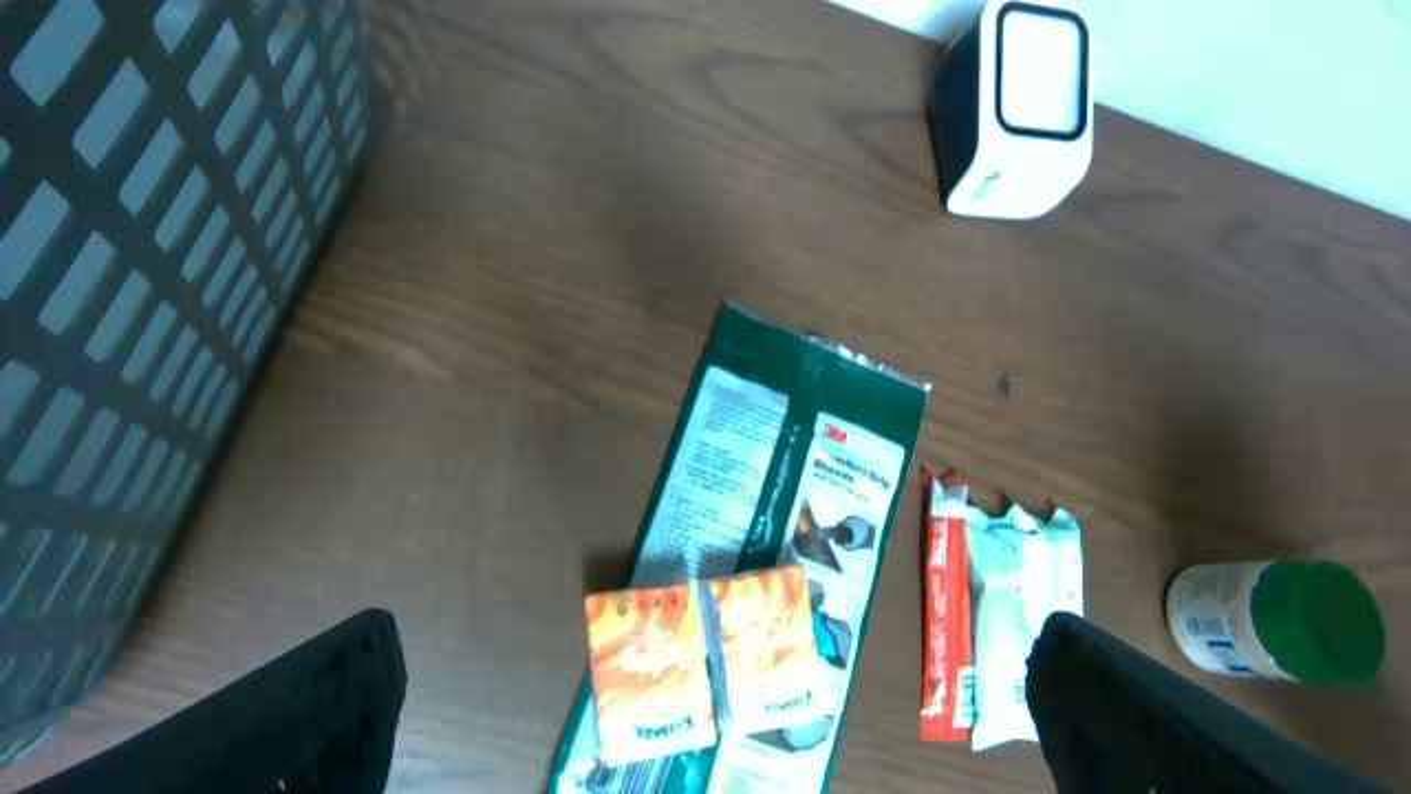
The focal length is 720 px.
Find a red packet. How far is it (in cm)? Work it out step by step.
Position in the image: (949, 695)
Endpoints: (946, 740), (954, 478)
Apparent size = √((954 - 946)² + (740 - 478)²) = 262 px
True size ≈ 14.6 cm
Distance = focal length · true size / apparent size = 720 · 14.6 / 262 = 40.1 cm
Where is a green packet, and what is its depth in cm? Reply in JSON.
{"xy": [777, 492], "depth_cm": 40.2}
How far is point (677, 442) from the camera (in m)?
0.402
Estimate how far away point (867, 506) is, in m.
0.415
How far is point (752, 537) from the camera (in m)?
0.390
